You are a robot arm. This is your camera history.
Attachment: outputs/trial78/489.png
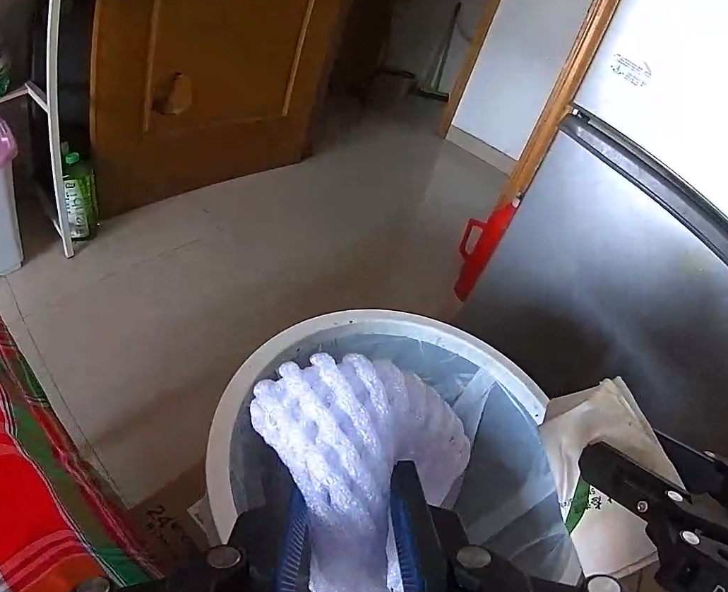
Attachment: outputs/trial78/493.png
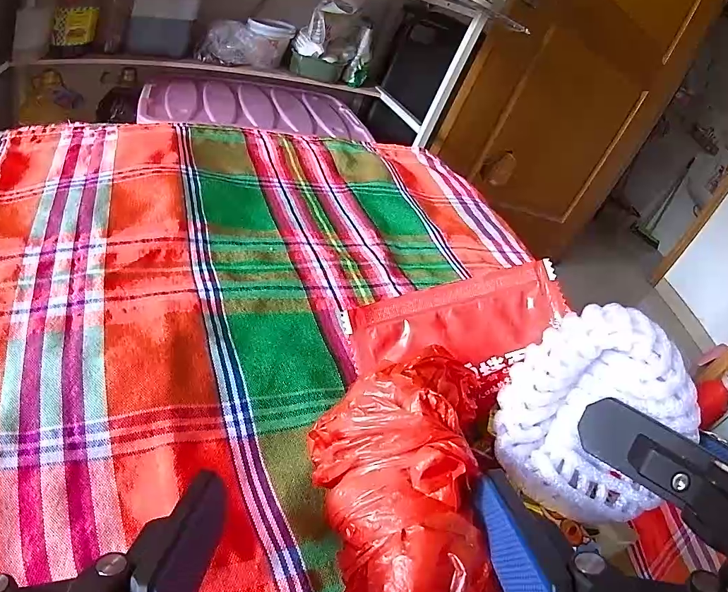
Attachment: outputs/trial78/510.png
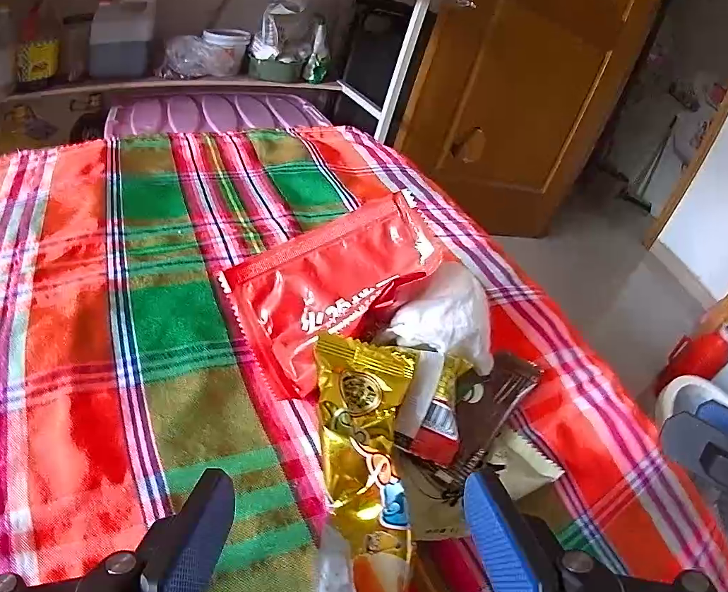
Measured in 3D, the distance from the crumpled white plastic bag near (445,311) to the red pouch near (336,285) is 0.05 metres.
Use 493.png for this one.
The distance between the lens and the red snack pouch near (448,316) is 0.17 metres.
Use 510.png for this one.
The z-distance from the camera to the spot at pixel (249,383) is 0.17 metres.
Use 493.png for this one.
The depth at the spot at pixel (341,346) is 0.19 metres.
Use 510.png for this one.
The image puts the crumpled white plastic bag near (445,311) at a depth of 0.18 metres.
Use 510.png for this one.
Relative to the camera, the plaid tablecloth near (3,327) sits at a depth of 0.15 metres.
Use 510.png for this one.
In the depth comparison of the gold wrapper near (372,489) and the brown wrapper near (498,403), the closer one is the gold wrapper.
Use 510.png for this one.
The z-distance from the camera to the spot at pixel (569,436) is 0.19 metres.
